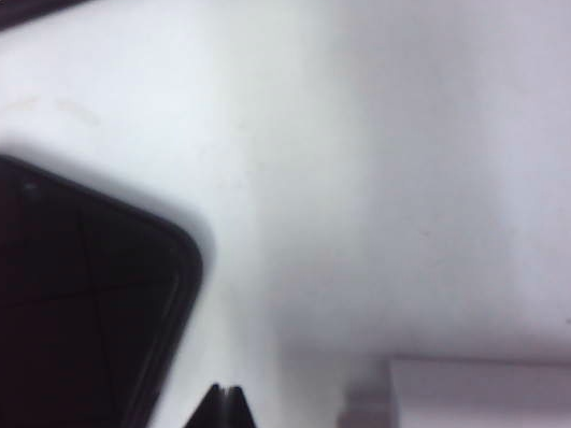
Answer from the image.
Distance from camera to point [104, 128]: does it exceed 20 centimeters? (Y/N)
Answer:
N
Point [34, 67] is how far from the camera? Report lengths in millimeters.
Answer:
152 millimeters
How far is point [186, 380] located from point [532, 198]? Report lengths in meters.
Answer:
0.110 meters
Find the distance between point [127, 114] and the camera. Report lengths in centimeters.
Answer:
14.8 centimeters
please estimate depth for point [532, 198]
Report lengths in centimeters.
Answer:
13.1 centimeters
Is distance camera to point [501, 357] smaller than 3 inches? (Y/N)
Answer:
N
